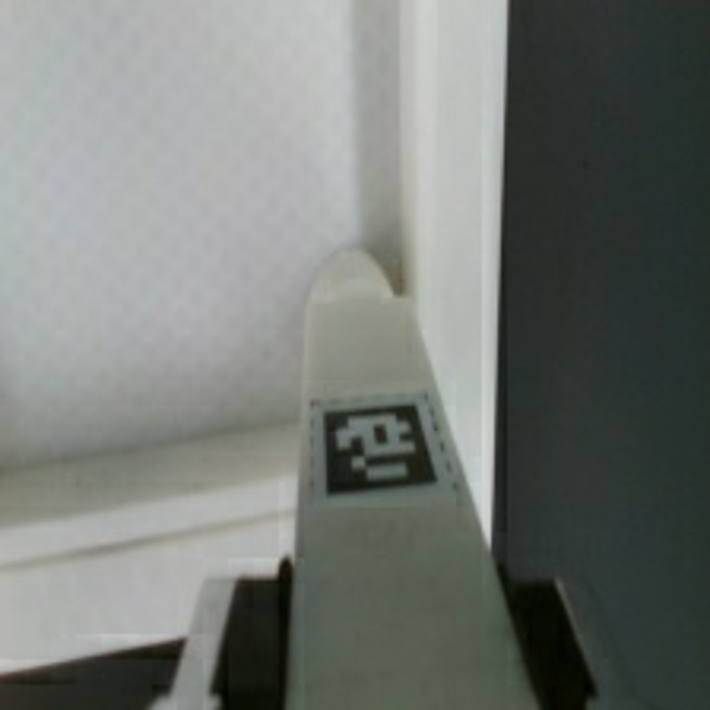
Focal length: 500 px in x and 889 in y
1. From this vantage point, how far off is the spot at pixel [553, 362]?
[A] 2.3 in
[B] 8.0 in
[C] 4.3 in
[B]
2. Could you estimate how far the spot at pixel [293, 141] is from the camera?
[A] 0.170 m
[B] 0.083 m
[A]
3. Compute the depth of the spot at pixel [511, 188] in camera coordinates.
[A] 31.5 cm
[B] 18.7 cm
[B]
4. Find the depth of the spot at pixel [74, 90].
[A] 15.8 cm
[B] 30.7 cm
[A]
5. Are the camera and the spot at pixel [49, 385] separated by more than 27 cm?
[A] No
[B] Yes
[A]
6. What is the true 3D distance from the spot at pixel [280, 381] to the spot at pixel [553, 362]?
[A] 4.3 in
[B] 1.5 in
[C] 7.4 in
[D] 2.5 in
[A]
